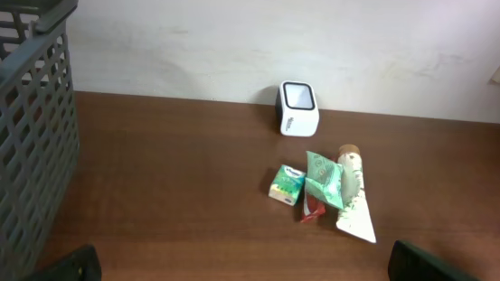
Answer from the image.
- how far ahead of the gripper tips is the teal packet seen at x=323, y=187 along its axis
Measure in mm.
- Approx. 359 millimetres.
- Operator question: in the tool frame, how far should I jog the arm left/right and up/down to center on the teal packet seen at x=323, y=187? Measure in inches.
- You'd move 5 inches right and 8 inches down.
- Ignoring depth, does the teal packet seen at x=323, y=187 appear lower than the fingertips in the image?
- No.
